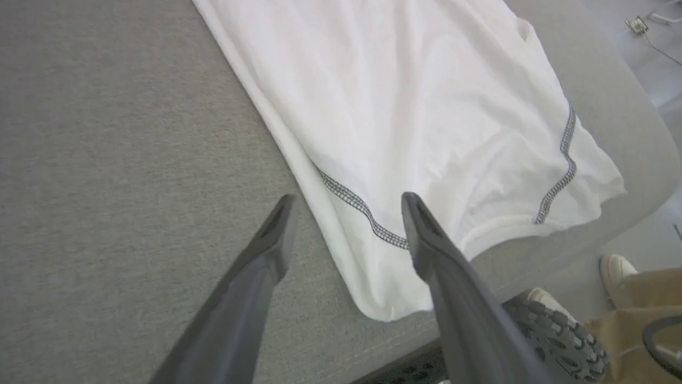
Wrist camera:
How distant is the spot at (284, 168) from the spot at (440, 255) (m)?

0.13 metres.

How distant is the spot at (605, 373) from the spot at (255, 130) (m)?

0.80 metres.

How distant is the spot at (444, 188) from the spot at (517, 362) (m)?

0.17 metres.

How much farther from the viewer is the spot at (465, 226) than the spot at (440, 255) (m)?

0.13 metres.

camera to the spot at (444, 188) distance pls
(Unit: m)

0.21 metres.

